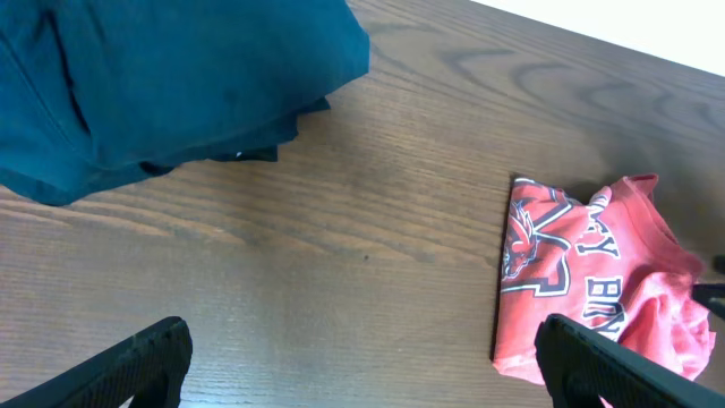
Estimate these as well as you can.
If a marble started at the red T-shirt at column 597, row 266 and rolled straight toward the right edge of the photo, would it cross the photo's centre line? no
If this image were split down the middle into two tiles, which tile would lack the red T-shirt at column 597, row 266, right or left? left
